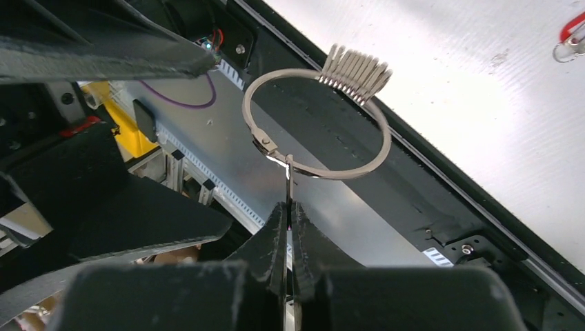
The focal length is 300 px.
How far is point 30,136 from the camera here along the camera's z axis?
0.471 feet

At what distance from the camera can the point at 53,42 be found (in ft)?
0.288

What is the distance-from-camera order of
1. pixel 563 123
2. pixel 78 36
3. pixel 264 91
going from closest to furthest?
1. pixel 78 36
2. pixel 563 123
3. pixel 264 91

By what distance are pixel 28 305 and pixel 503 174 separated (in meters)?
0.417

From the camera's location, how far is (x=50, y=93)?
0.462 feet

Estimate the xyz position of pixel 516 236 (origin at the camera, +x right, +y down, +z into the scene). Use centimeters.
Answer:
(28.7, 8.7, 37.8)

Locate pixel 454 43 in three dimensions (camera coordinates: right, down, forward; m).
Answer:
(0.157, -0.121, 0.286)

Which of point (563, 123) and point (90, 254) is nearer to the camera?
point (90, 254)

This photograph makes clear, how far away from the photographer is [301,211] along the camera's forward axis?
121 mm

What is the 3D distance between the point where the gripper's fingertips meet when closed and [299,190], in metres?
0.448

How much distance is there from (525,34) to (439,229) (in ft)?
0.914

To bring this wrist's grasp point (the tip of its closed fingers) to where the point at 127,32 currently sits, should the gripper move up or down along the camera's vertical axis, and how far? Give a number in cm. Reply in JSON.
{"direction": "up", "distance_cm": 6.5}

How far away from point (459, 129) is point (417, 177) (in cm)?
9.8

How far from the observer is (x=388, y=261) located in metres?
0.563

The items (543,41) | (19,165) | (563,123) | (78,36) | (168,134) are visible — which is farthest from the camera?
(168,134)

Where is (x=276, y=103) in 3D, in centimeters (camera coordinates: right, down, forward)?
(-2.7, -10.5, 48.4)

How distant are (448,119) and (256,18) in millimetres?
287

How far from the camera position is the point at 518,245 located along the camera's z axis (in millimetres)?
386

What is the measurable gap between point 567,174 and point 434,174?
0.131m

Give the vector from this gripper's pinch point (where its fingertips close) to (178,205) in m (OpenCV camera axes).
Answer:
(-0.065, 0.004, 0.022)

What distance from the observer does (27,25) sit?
9.2 cm

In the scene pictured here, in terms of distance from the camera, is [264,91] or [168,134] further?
[168,134]

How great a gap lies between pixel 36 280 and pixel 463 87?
36.6 cm

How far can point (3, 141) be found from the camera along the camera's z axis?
0.135 m

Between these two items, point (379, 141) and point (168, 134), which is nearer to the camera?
point (379, 141)

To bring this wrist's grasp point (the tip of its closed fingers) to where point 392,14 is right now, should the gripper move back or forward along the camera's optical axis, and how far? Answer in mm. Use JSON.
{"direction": "forward", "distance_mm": 155}

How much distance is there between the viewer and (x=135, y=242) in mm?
152
